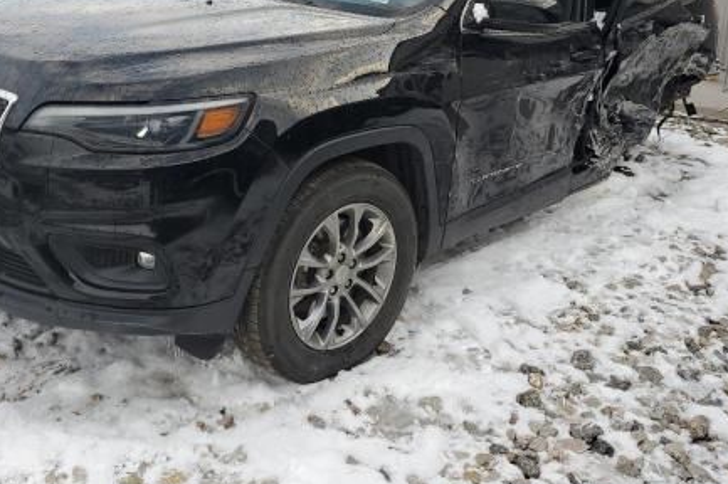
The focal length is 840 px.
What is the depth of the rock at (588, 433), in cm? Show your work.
Endpoints: (570, 425), (599, 437)
Real size ≈ 10.8 cm
Size in pixels = √((599 - 570)² + (437 - 425)²) = 31 px
Depth = focal length × real size / size in pixels = 840 × 10.8 / 31 = 292.6 cm
